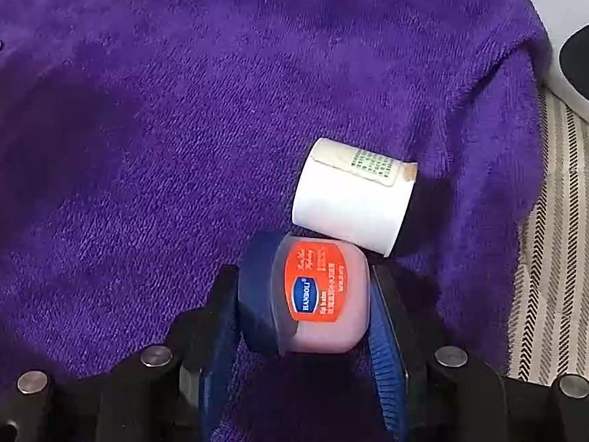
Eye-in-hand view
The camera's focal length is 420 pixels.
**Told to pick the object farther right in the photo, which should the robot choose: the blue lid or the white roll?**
the white roll

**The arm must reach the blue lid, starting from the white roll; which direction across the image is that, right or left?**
left

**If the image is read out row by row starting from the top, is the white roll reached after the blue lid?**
no

